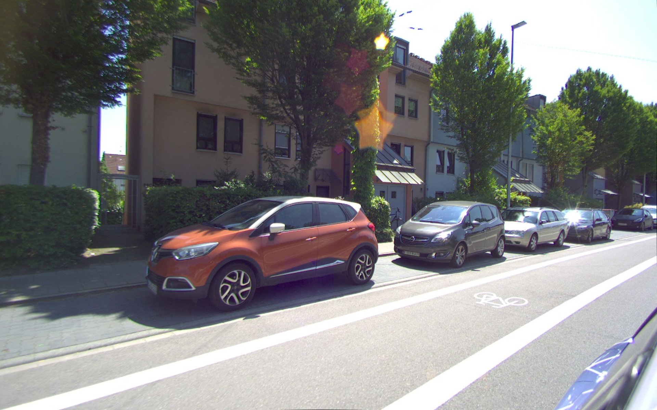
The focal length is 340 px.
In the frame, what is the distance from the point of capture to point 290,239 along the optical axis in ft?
17.4

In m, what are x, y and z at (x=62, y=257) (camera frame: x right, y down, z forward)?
(-5.02, 1.04, 6.52)

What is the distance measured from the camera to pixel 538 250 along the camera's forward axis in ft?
38.2

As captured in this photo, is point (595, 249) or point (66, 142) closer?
point (66, 142)

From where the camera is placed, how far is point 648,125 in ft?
108

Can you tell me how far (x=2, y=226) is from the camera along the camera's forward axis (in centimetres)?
583

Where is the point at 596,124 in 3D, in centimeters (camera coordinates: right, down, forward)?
(2190, -590, 2727)

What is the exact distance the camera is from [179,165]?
44.5 ft

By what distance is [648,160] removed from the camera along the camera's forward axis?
33.4 metres

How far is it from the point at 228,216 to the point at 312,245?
149 cm

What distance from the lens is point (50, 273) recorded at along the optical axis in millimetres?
6035

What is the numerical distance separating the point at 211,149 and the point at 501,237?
1132 centimetres

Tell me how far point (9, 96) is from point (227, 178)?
6.00 metres

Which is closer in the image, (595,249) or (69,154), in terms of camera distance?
(69,154)

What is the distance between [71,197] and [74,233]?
2.17 feet

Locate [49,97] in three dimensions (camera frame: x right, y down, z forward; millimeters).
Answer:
(-5750, -2098, 7104)

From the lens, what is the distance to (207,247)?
4.49 m

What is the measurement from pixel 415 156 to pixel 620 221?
49.2 ft

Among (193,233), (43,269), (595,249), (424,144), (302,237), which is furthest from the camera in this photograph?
(424,144)

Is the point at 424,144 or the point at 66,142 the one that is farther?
the point at 424,144

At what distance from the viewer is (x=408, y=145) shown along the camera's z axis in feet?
68.5

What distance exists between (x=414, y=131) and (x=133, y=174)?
15171 millimetres

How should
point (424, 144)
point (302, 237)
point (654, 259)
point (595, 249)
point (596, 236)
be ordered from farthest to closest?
point (424, 144) → point (596, 236) → point (595, 249) → point (654, 259) → point (302, 237)
